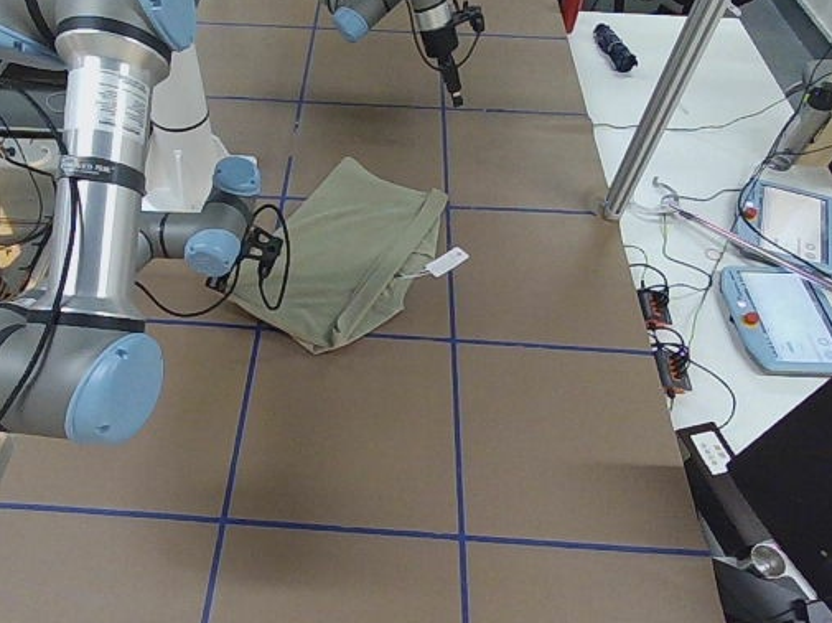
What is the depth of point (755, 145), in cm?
176.3
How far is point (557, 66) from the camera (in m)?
1.819
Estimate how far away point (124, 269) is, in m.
0.627
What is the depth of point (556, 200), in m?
1.477
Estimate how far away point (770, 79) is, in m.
1.955
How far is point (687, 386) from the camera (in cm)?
128.4
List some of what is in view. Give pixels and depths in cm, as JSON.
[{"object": "dark blue folded cloth", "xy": [618, 53], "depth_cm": 198.2}, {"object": "grey water bottle", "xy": [821, 101], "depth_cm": 157.0}, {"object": "metal cane rod", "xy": [674, 205], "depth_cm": 162.2}]
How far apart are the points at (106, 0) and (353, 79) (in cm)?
128.9
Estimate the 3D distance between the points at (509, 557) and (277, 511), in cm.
38.8
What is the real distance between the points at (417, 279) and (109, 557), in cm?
80.6
